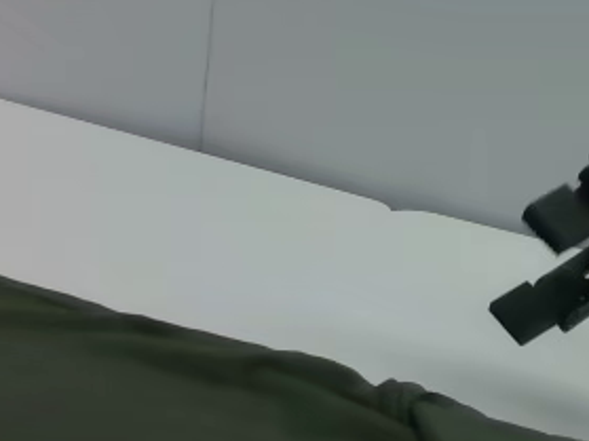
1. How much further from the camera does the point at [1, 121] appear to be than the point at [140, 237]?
Roughly 10.2 inches
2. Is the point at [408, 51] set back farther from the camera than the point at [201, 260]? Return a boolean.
True
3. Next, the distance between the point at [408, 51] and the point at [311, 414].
Roughly 17.2 inches
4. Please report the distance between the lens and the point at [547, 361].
Roughly 28.0 inches
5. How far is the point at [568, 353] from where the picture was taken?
Roughly 28.7 inches
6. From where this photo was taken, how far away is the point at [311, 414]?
Roughly 23.7 inches
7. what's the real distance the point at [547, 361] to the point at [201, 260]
Roughly 9.0 inches
